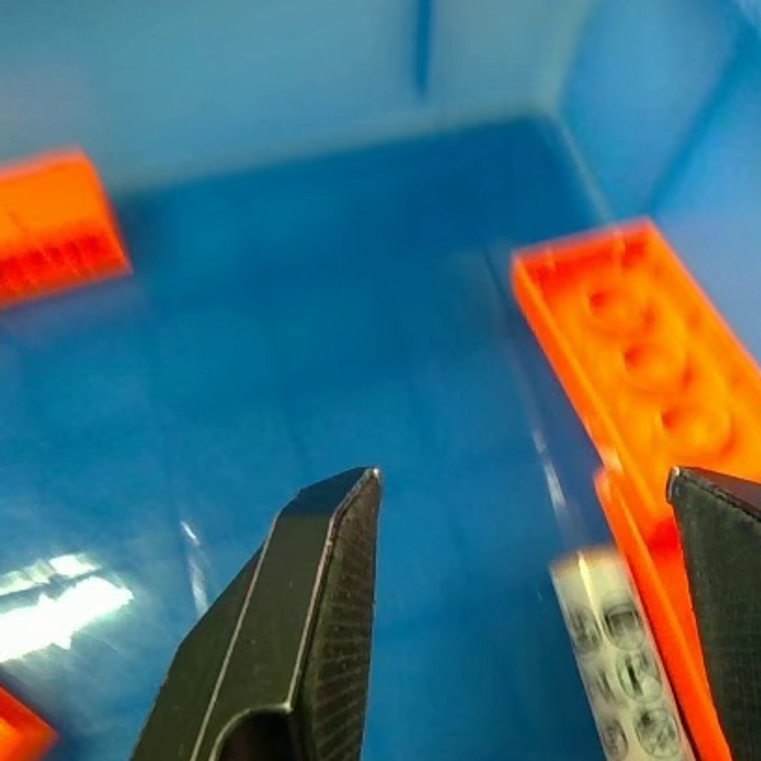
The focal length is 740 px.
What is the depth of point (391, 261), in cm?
17.0
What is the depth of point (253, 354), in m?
0.159
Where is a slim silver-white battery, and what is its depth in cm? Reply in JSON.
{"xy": [642, 734], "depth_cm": 12.6}
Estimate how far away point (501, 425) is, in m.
0.154
